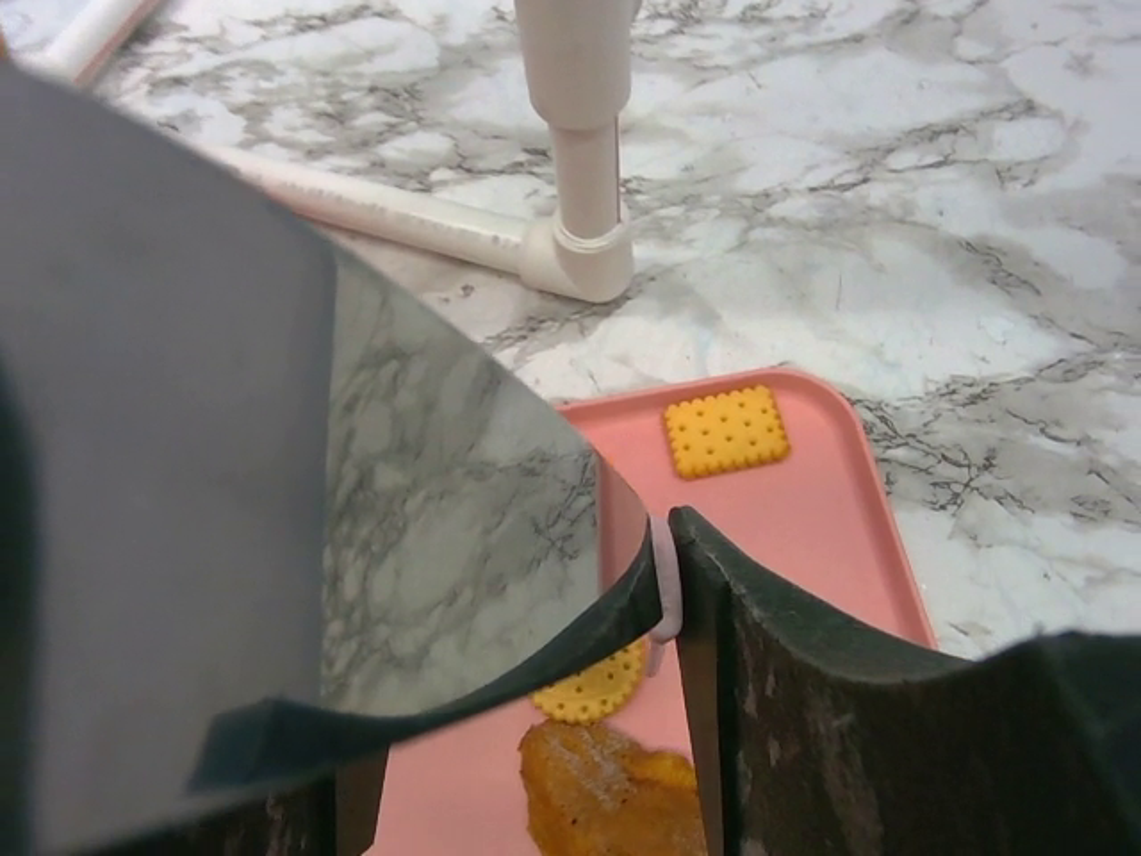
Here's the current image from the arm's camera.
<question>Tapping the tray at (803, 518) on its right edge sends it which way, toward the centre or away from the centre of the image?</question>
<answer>toward the centre</answer>
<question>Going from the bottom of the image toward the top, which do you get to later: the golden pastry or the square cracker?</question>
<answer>the square cracker</answer>
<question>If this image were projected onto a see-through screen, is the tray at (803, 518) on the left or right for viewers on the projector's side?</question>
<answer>right</answer>
